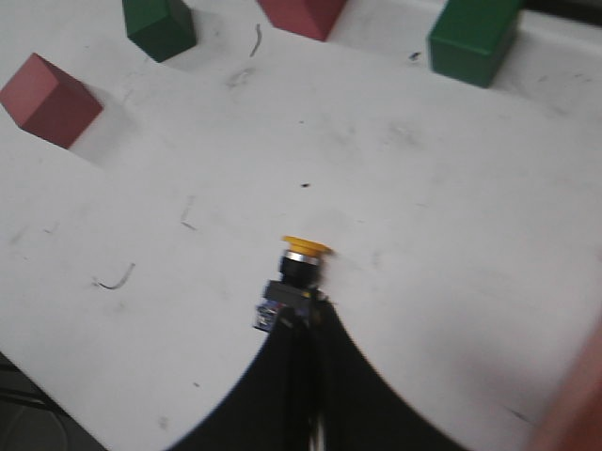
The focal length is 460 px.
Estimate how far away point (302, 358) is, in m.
0.094
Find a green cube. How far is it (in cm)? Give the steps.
Position in the image: (473, 33)
Edge pixels: (436, 22), (510, 46)
Size in pixels = √((510 − 436)² + (46 − 22)²) = 78 px
Real size ≈ 6.0 cm
Depth = focal length × real size ÷ size in pixels = 460 × 6.0 ÷ 78 = 35.4 cm
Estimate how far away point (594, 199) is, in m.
0.320
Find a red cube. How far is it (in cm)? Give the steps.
Position in the image: (49, 103)
Edge pixels: (25, 129), (71, 77)
Size in pixels = √((71 − 25)² + (129 − 77)²) = 69 px
Real size ≈ 7.1 cm
Depth = focal length × real size ÷ size in pixels = 460 × 7.1 ÷ 69 = 47.3 cm
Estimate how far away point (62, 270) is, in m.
0.467
